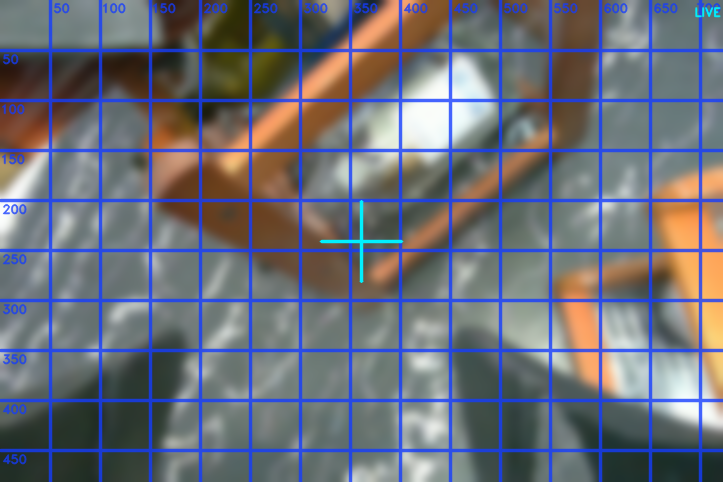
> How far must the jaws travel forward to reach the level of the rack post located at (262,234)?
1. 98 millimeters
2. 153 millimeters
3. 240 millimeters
1. 98 millimeters
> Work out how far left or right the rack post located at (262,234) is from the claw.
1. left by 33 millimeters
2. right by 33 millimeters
1. left by 33 millimeters
